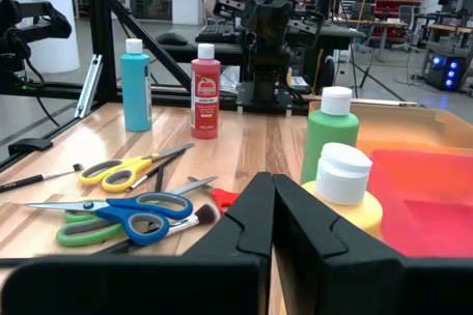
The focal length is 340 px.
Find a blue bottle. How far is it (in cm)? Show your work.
Position in the image: (135, 81)
Edge pixels: (133, 38), (138, 130)
Size in the image = √((138 − 133)² + (130 − 38)²) = 92 px
True size ≈ 16.3 cm
Distance from the camera = focal length × true size / size in the image = 340 × 16.3 / 92 = 60.2 cm
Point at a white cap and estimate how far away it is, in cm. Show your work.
Position in the image: (336, 95)
Edge pixels: (322, 98), (350, 102)
Size in the image = √((350 − 322)² + (102 − 98)²) = 28 px
True size ≈ 2.6 cm
Distance from the camera = focal length × true size / size in the image = 340 × 2.6 / 28 = 31.6 cm
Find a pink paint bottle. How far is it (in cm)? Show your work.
Position in the image: (204, 91)
Edge pixels: (203, 138), (207, 44)
Size in the image = √((207 − 203)² + (138 − 44)²) = 94 px
True size ≈ 16.4 cm
Distance from the camera = focal length × true size / size in the image = 340 × 16.4 / 94 = 59.3 cm
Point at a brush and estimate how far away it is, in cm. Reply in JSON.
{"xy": [29, 180], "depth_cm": 43.5}
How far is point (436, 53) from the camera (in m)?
4.995
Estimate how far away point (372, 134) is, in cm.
64.4
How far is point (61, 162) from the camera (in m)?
0.496
